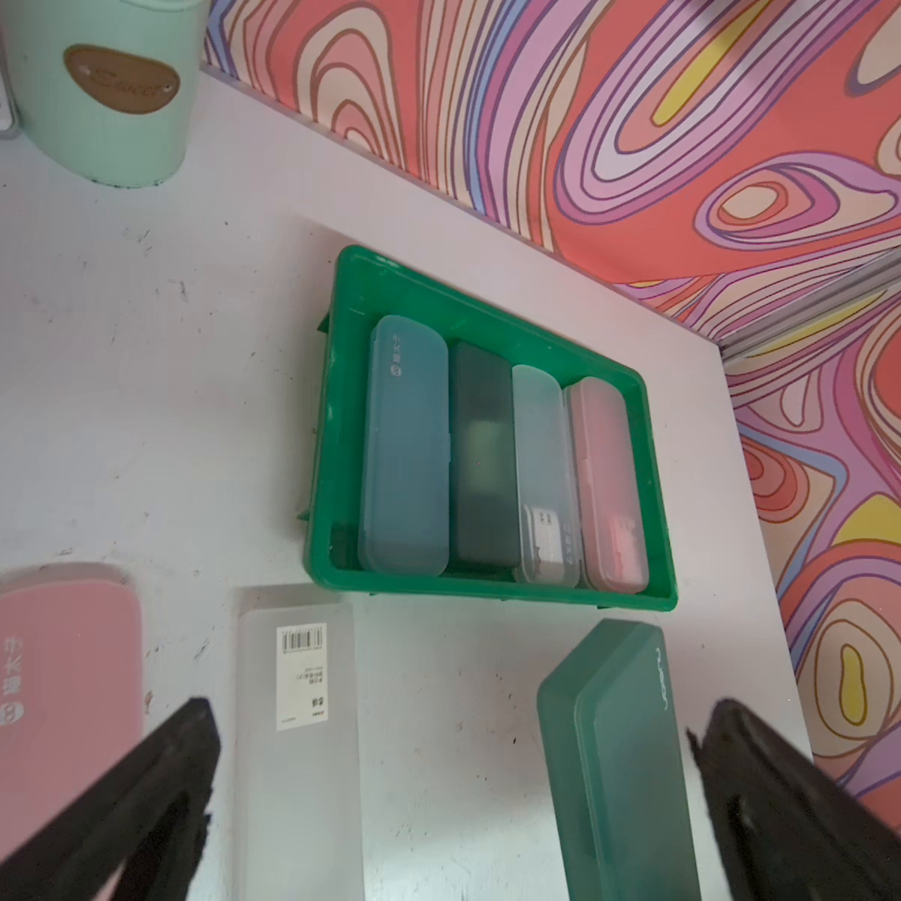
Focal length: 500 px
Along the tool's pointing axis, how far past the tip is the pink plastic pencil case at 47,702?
109 mm
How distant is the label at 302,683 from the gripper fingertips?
257 mm
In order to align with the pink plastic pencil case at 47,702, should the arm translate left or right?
left
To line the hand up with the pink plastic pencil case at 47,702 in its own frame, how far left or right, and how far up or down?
left 207 mm; down 136 mm
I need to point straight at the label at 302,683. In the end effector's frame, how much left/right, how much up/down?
left 97 mm; down 180 mm
